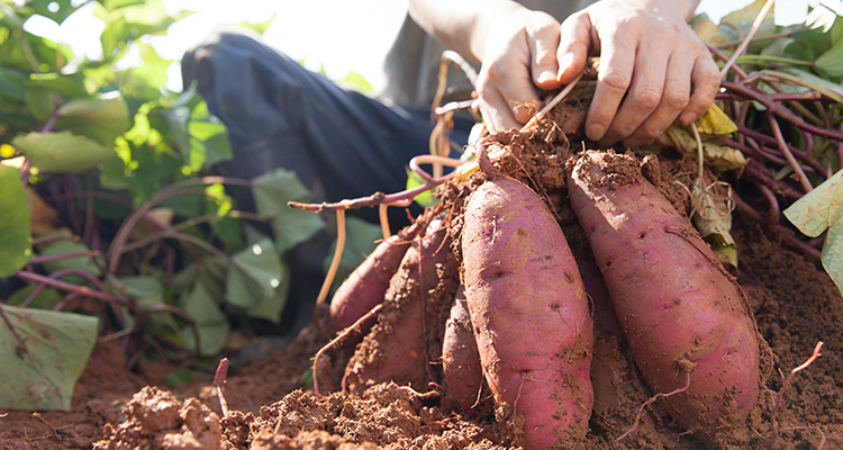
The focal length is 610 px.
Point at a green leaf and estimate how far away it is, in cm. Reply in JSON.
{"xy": [62, 151], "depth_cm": 63.7}
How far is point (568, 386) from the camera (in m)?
0.38
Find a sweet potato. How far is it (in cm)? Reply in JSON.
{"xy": [668, 296], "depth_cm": 38.4}
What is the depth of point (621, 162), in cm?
41.6
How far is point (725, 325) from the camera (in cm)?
38.1
